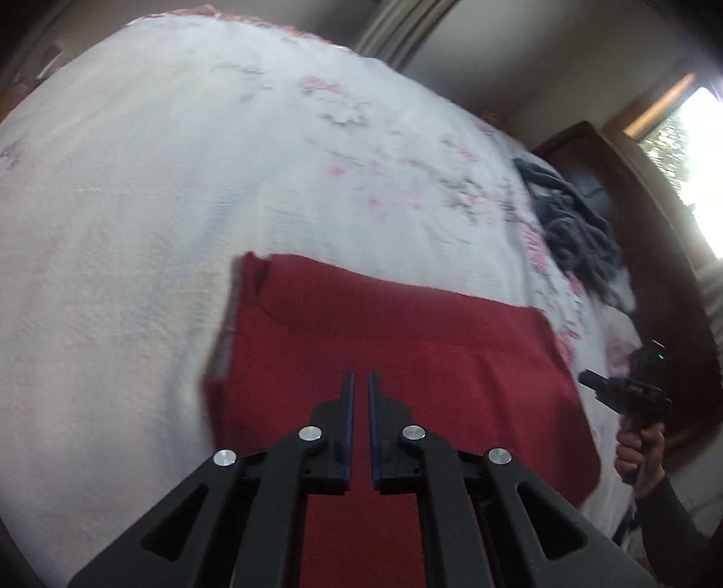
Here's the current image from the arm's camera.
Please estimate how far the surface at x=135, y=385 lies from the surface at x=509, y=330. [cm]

36

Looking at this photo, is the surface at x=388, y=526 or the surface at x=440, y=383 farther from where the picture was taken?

surface at x=440, y=383

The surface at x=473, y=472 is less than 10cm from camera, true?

yes

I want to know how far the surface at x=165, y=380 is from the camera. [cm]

11

